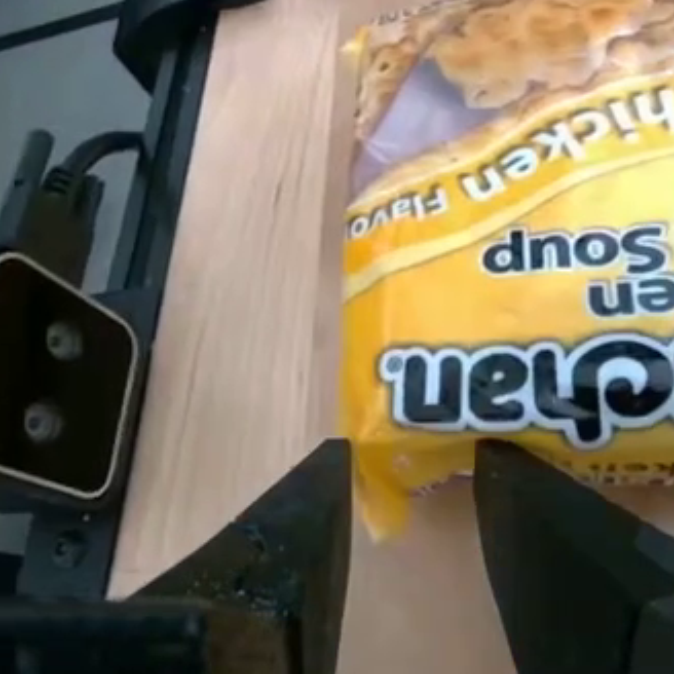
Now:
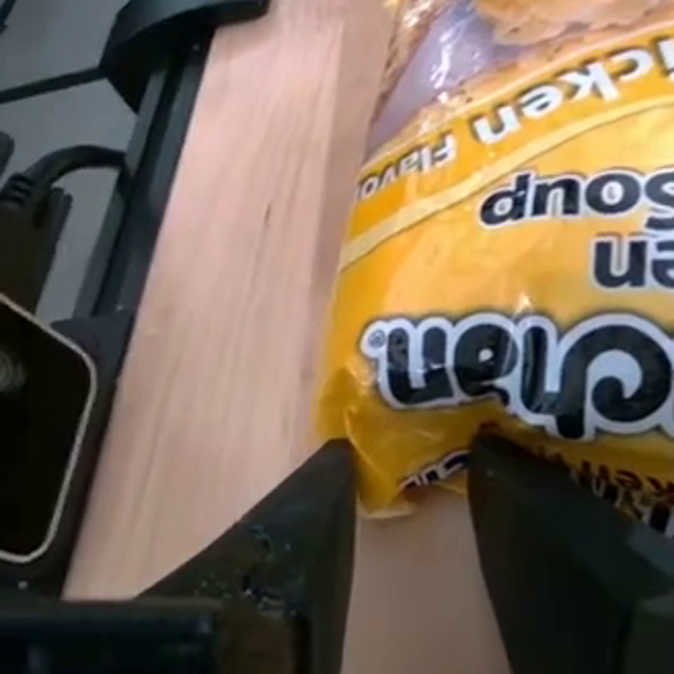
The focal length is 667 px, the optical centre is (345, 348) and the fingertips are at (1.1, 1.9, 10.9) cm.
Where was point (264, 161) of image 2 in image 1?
[271, 143]
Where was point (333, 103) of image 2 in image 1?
[332, 90]
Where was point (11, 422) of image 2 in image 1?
[73, 384]
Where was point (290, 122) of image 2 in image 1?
[293, 106]
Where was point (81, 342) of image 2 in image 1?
[121, 313]
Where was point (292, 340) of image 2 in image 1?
[305, 302]
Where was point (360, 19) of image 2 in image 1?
[354, 8]
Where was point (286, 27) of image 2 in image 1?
[286, 11]
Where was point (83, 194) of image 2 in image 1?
[110, 177]
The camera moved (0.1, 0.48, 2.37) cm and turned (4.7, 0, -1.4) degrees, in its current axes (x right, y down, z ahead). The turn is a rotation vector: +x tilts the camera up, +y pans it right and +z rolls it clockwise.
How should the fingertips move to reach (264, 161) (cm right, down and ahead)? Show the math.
Match in image 1: (271, 143)
Lens distortion: small
Corrected for the turn = (271, 143) rotated by (-4.7, 0, 1.4) degrees = (277, 200)
Disparity in y = 200 − 161 = 39 px
Pixels from centre = 200 − 348 = -148 px
Depth = (focal length × move down − pixels from centre × move ahead) / disparity = (667 × 0.48 − (-148) × 2.37) / 39 = (320.16 − (-350.76)) / 39 = 670.92 / 39 = 17.2 cm
Right of the camera = (x − centre x) × depth / focal length = (264 − 345) × 17.2 / 667 = -2.1 cm
Down from the camera = (y − centre y) × depth / focal length = (161 − 348) × 17.2 / 667 = -4.8 cm
Offset = (right, down, depth) − fingertips = (-2.1, -4.8, 17.2) − (1.1, 1.9, 10.9) = (-3.2, -6.7, 6.3) cm
If I closed now, would that point be between the fingertips? no
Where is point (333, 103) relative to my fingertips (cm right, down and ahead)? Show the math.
Match in image 1: (332, 90)
Lens distortion: small
Corrected for the turn = (332, 90) rotated by (-4.7, 0, 1.4) degrees = (338, 151)
Disparity in y = 151 − 103 = 48 px
Pixels from centre = 151 − 348 = -197 px
Depth = (focal length × move down − pixels from centre × move ahead) / disparity = (667 × 0.48 − (-197) × 2.37) / 48 = (320.16 − (-466.89)) / 48 = 787.05 / 48 = 16.4 cm
Right of the camera = (x − centre x) × depth / focal length = (333 − 345) × 16.4 / 667 = -0.3 cm
Down from the camera = (y − centre y) × depth / focal length = (103 − 348) × 16.4 / 667 = -6.0 cm
Offset = (right, down, depth) − fingertips = (-0.3, -6.0, 16.4) − (1.1, 1.9, 10.9) = (-1.4, -7.9, 5.5) cm
If I closed now, would that point be between the fingertips? no
